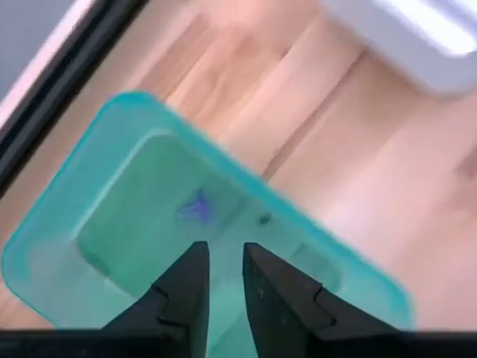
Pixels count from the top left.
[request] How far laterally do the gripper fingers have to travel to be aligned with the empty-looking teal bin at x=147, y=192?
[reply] Left by 44 mm
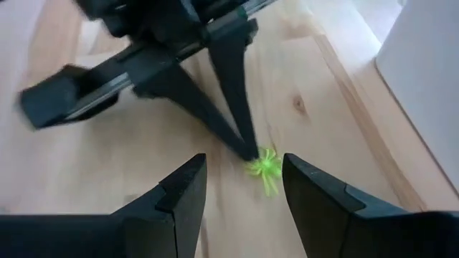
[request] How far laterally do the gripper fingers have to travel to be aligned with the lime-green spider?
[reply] Right by 14 mm
